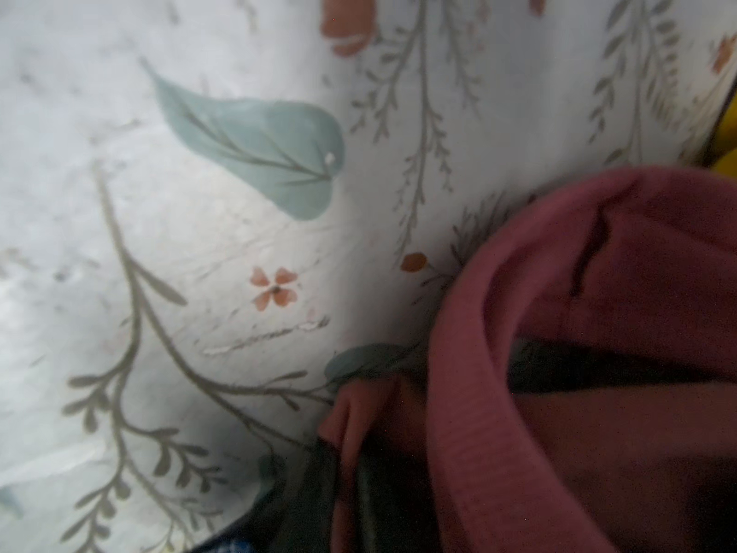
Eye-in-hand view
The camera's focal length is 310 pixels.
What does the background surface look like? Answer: It is a whitish surface printed with leaves, branches and small flowers.
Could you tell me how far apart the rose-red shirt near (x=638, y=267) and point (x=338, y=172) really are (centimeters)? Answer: 10 cm
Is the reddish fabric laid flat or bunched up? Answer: It is bunched up in loose folds.
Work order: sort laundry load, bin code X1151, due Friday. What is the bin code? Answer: X1151
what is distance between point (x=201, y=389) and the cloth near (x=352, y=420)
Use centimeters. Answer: 4 cm
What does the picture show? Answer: A close-up of rose-red and dark fabric bunched up against a pale surface with a botanical print.
